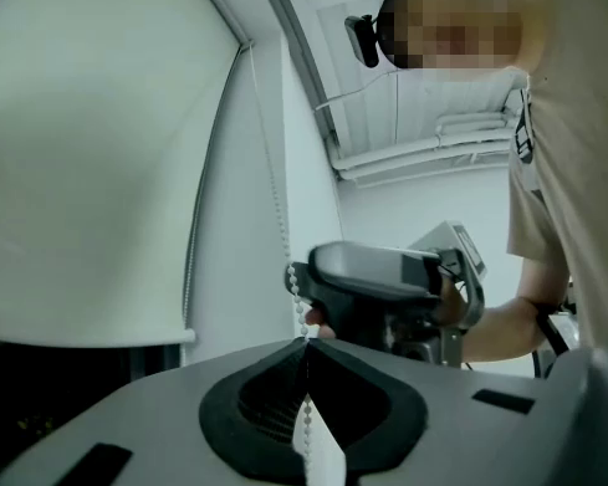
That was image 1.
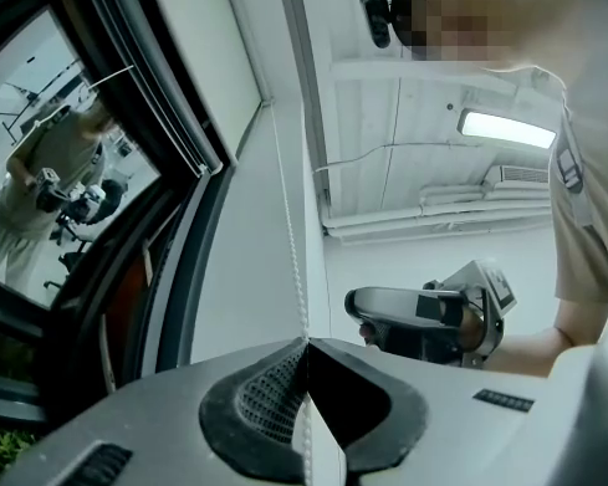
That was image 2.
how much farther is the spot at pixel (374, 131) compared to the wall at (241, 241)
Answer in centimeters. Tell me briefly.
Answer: 96 cm more distance.
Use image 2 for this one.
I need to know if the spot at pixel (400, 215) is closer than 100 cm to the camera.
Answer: no
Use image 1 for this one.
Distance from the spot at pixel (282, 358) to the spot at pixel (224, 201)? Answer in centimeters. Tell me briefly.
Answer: I get 34 cm.
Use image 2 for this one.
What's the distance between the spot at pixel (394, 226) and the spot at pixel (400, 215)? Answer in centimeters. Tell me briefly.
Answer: That's roughly 15 cm.
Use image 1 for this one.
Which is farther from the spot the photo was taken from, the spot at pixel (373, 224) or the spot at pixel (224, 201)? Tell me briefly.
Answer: It's the spot at pixel (373, 224).
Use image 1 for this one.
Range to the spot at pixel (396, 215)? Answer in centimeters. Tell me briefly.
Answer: I'd say 179 cm.
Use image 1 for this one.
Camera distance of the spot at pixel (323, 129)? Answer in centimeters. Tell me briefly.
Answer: That's 167 cm.
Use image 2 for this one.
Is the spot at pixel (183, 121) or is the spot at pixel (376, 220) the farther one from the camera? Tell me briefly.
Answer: Looks like the spot at pixel (376, 220).
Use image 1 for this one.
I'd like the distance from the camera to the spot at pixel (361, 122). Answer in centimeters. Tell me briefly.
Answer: Around 159 cm.
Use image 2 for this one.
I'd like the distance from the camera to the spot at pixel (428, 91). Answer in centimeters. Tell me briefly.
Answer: The camera is 104 cm from the spot at pixel (428, 91).
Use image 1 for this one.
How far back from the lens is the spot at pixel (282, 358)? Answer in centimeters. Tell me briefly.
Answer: The camera is 8 cm from the spot at pixel (282, 358).
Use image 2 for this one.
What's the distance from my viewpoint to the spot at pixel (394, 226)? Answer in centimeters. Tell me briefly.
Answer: It's about 181 cm away.
